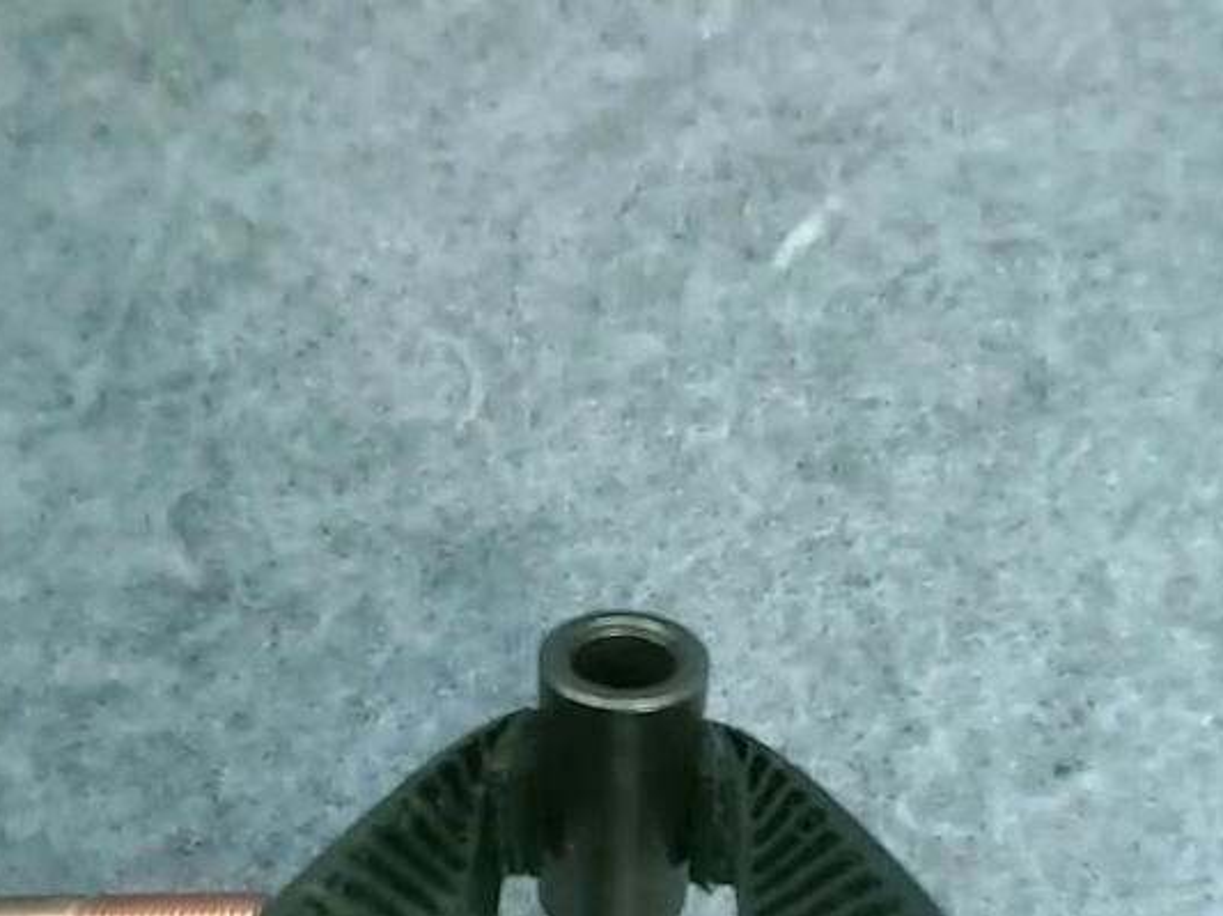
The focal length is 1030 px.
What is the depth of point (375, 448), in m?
0.160
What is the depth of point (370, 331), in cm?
16.1
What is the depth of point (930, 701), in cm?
15.1
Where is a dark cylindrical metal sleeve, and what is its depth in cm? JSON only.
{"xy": [625, 676], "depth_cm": 12.0}
